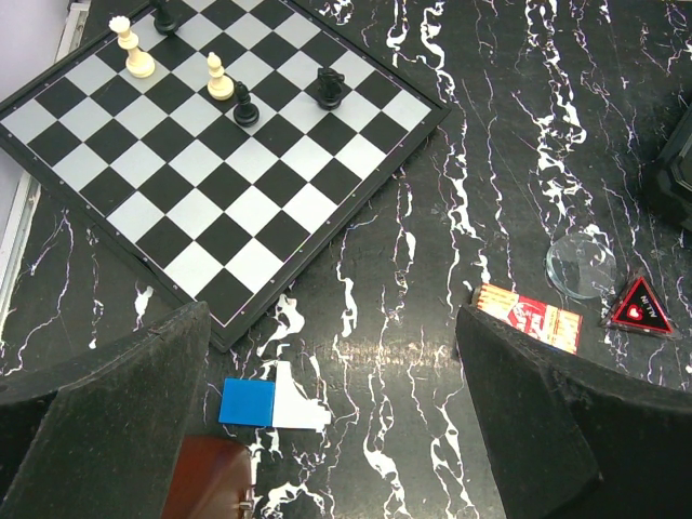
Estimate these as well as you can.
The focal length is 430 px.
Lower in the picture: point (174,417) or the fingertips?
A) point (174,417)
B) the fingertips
A) point (174,417)

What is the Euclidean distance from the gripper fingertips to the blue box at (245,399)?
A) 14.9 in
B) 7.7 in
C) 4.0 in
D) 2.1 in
B) 7.7 in

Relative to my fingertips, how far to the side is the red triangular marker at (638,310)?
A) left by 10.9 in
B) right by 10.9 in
B) right by 10.9 in

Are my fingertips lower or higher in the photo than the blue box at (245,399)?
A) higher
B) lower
A) higher

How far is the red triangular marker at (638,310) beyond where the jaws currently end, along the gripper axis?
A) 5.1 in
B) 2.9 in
A) 5.1 in

